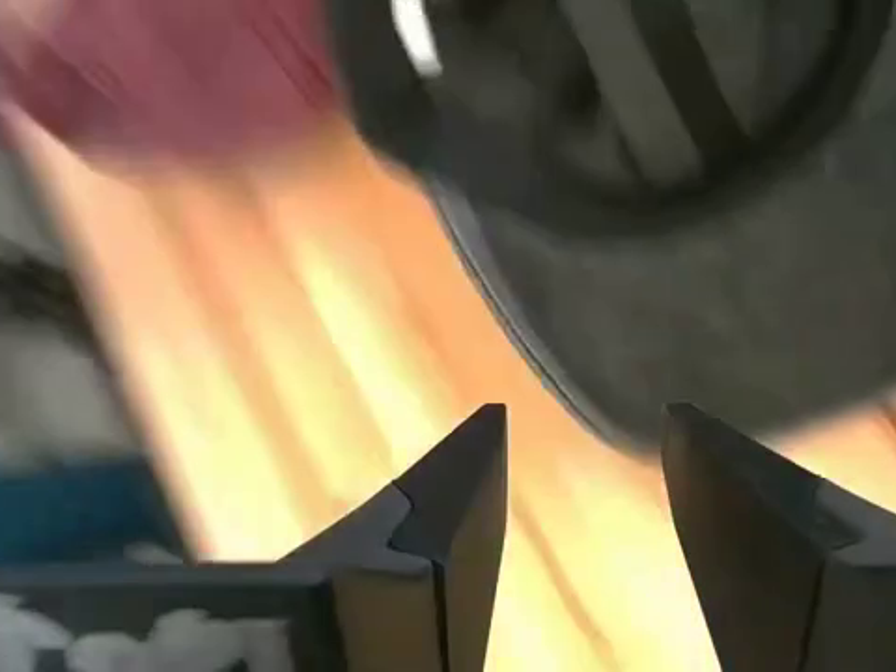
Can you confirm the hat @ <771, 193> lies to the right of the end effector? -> yep
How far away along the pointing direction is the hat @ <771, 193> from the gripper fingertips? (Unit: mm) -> about 113 millimetres
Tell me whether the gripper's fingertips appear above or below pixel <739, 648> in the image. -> above
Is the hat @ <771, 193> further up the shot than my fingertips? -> yep
